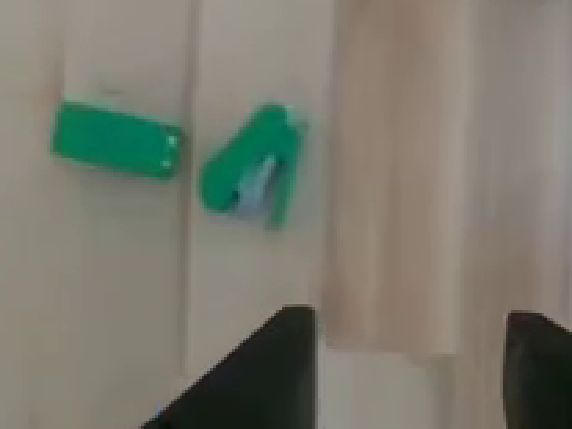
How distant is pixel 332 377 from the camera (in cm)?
28.8

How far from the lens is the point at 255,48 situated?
0.949ft

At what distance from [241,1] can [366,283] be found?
0.325 feet

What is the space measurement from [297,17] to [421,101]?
0.05 metres

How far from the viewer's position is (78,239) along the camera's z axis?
0.969 ft

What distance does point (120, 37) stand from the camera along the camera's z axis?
294 mm

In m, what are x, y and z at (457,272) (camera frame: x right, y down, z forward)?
(0.055, 0.018, 0.284)

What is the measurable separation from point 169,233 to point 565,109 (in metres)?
0.13

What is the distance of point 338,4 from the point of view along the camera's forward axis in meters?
0.29

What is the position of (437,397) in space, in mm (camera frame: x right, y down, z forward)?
(49, 58, 285)

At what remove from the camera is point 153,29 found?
11.51 inches

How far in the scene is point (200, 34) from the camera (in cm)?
29.1

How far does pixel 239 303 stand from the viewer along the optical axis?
0.29 m

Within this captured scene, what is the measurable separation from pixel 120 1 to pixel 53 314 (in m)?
0.10

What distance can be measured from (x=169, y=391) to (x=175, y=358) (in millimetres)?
11

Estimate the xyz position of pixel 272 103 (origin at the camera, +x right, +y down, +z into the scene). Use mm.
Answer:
(-4, -34, 277)

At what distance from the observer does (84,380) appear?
0.30m

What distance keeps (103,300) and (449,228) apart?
11.3 centimetres
